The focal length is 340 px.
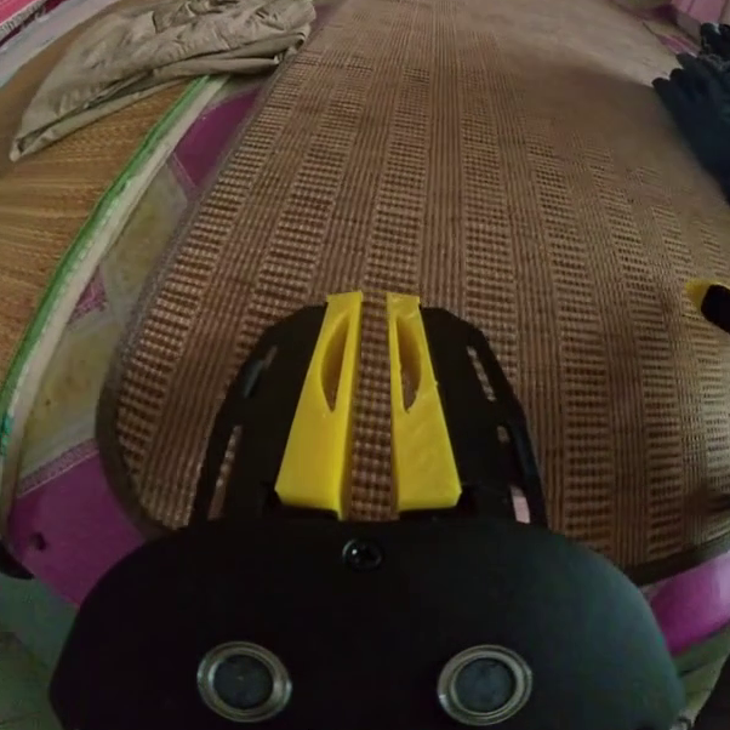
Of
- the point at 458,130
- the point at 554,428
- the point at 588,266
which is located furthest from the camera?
the point at 458,130

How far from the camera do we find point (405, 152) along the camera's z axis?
261 millimetres

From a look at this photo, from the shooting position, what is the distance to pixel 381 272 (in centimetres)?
22.5

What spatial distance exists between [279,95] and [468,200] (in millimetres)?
236

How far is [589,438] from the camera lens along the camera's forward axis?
0.194 m

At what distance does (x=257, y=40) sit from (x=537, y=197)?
0.385 metres

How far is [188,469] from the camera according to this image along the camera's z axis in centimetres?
18.2

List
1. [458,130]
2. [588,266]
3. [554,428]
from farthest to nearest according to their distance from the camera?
[458,130], [588,266], [554,428]

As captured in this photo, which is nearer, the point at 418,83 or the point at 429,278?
the point at 429,278

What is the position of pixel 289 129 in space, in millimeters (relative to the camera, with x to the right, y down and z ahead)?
(-75, -218, 267)

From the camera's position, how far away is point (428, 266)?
22.7 centimetres

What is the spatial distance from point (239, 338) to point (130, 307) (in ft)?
0.355

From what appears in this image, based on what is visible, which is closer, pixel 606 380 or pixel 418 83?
pixel 606 380

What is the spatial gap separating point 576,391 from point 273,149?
1.021ft

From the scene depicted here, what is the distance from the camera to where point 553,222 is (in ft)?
0.793

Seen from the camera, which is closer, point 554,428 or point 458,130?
point 554,428

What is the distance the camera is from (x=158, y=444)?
187mm

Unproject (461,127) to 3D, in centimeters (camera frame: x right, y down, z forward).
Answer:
(9.6, -22.9, 27.3)

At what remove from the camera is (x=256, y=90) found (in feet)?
1.001

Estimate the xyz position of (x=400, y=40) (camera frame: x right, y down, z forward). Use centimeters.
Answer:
(4.8, -44.5, 33.1)

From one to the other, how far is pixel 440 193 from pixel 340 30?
35.8 centimetres

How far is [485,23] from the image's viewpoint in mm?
378

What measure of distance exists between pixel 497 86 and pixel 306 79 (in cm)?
23.4
